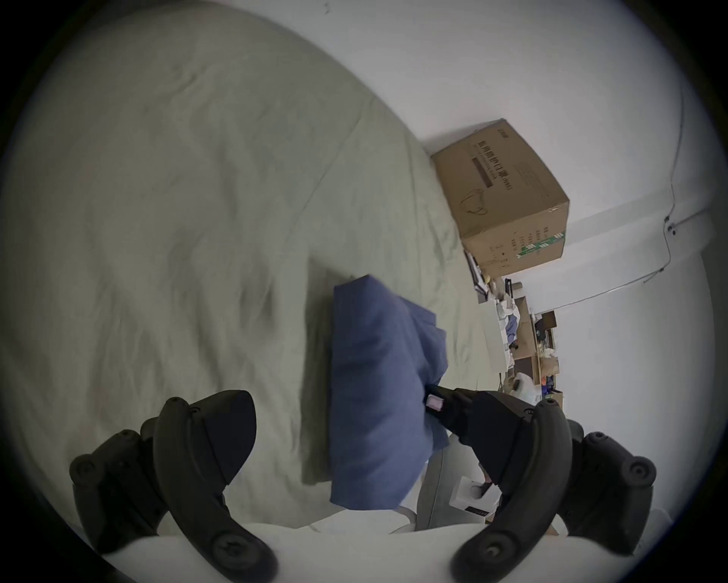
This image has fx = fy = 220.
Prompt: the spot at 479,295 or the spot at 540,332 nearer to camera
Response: From the camera's viewpoint, the closer of the spot at 479,295 and the spot at 540,332 is the spot at 479,295.

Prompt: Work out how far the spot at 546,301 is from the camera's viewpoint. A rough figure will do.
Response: The distance between the lens and the spot at 546,301 is 220 cm.

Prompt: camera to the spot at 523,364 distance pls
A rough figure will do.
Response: From the lens, the spot at 523,364 is about 187 cm away.

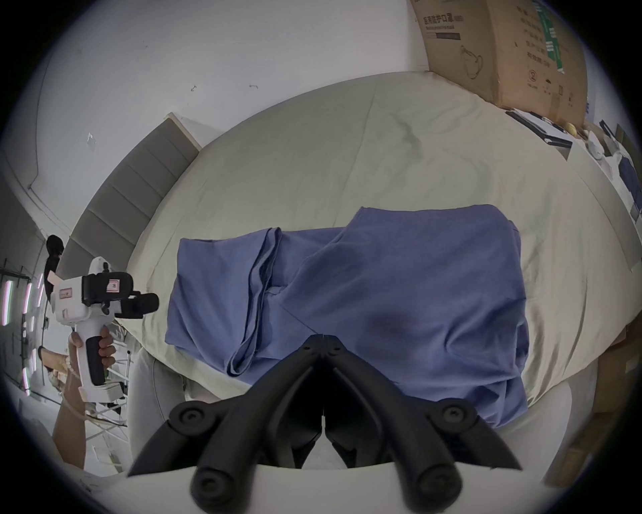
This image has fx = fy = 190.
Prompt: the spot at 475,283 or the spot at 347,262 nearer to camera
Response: From the camera's viewpoint, the closer of the spot at 475,283 and the spot at 347,262 is the spot at 475,283.

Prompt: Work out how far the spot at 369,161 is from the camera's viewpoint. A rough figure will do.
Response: The distance between the lens and the spot at 369,161 is 27 cm.

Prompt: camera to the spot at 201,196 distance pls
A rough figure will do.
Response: From the lens, the spot at 201,196 is about 46 cm away.

